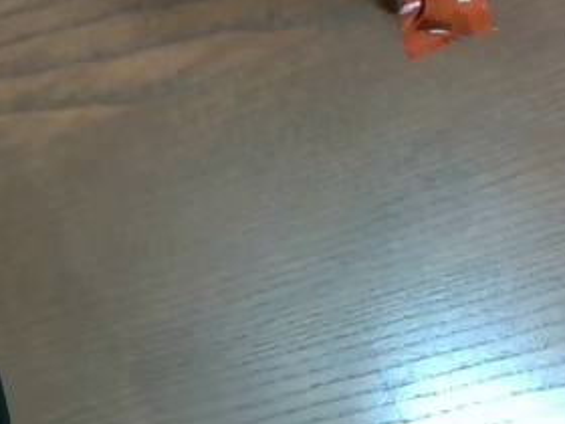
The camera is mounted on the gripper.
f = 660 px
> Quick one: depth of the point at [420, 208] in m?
0.268 m
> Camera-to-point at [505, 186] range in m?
0.263 m
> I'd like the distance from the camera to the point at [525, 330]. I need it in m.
0.270 m
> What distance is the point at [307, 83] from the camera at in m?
0.265 m
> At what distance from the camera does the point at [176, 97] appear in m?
0.271 m
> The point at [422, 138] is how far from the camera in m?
0.264 m
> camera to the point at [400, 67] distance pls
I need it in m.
0.261 m
